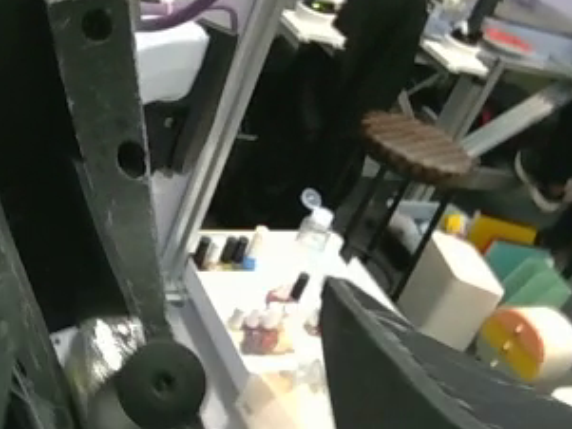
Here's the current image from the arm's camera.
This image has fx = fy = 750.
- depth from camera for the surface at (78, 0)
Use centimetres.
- Approximately 17.2 centimetres
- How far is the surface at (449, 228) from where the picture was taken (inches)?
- Approximately 105.7 inches
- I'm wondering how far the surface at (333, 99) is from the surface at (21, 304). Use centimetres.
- Approximately 201.1 centimetres
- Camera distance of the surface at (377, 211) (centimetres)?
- Approximately 257.8 centimetres
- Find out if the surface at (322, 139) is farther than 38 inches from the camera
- Yes
